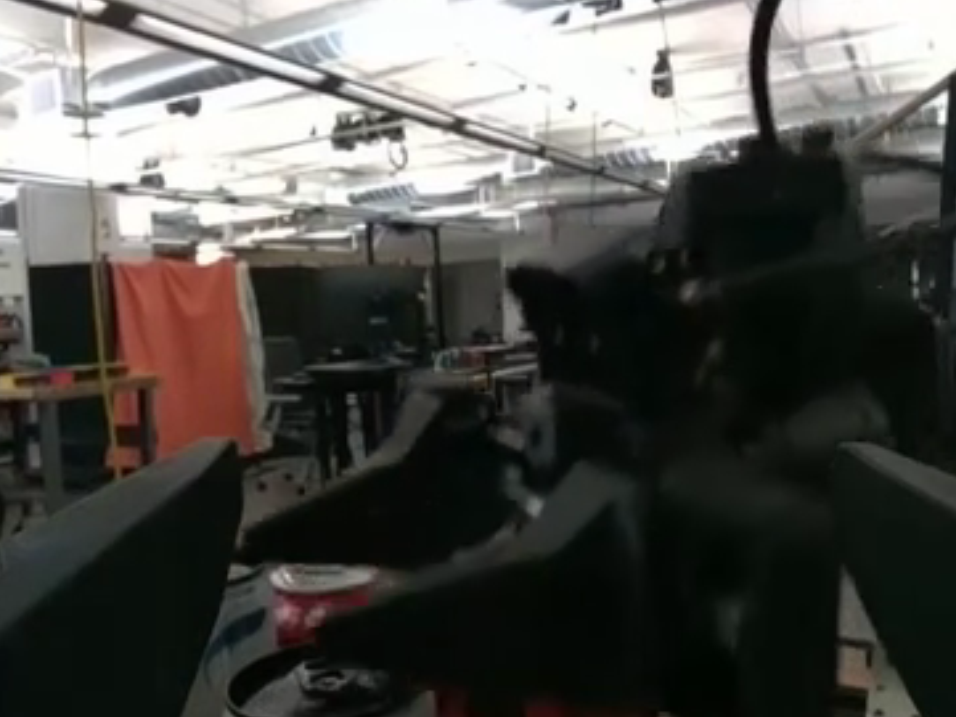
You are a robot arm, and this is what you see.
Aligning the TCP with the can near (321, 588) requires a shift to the left.
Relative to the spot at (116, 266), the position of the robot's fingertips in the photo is lower.
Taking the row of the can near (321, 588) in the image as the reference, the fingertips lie above it.
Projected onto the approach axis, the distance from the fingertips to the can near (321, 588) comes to 244 millimeters.
